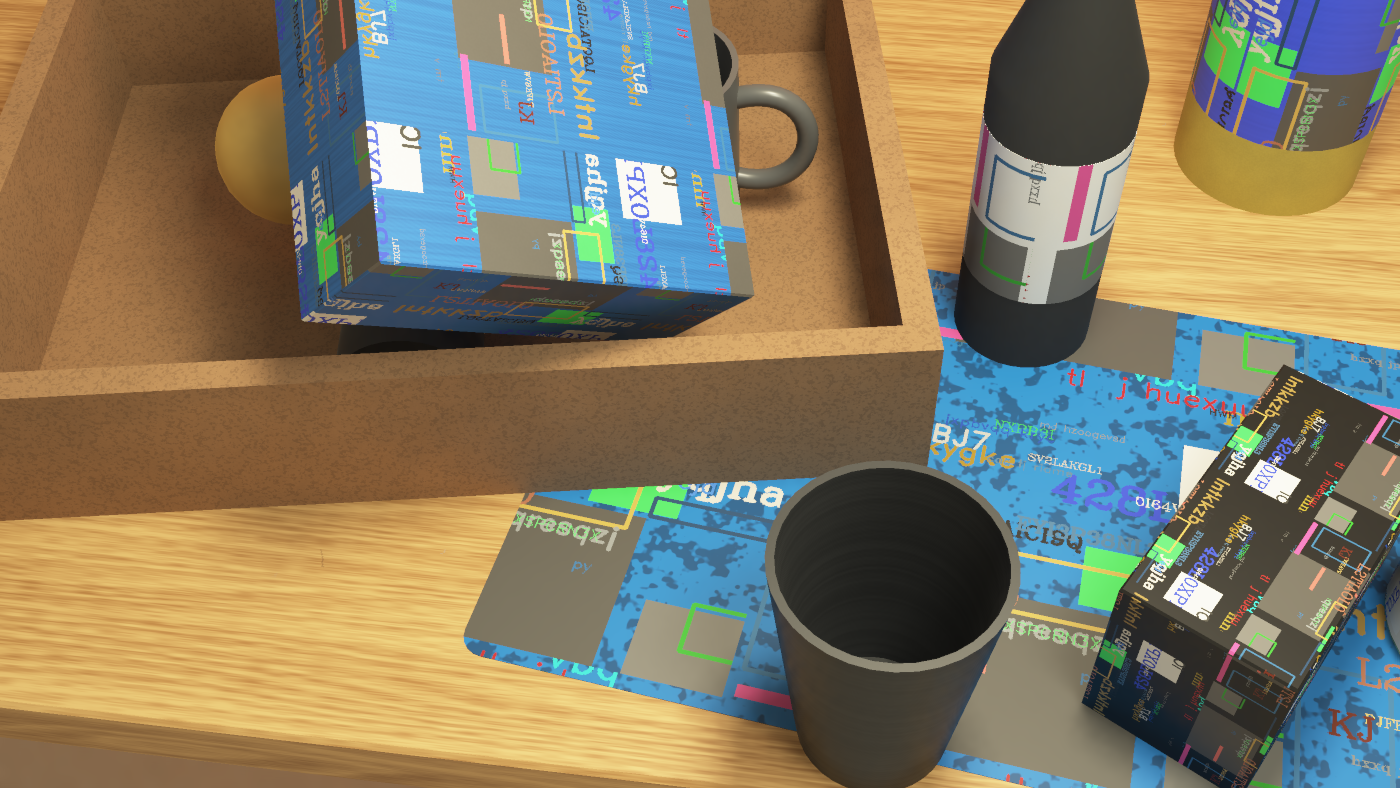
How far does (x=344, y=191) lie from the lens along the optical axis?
0.499 metres

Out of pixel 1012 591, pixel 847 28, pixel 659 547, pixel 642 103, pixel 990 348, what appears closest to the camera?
pixel 1012 591

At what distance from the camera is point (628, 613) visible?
58.0 centimetres

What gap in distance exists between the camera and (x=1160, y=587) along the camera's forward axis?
1.612 feet

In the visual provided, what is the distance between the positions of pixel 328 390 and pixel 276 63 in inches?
11.86

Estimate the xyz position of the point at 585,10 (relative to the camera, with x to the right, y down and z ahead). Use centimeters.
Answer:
(-4.3, -14.3, 55.9)

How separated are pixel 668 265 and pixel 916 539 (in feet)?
0.443

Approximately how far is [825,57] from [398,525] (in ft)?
1.173

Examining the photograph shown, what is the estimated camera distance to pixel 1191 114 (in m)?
0.720

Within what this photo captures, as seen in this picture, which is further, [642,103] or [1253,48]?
[1253,48]

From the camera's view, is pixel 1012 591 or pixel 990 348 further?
pixel 990 348

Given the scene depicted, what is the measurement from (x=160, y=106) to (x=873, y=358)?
17.27 inches

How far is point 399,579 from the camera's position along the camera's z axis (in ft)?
1.947

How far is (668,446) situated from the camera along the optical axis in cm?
60.1

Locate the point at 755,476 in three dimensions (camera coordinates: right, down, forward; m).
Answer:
(0.023, 0.034, 0.618)

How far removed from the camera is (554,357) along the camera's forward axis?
567 millimetres

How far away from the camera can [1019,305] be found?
630 mm
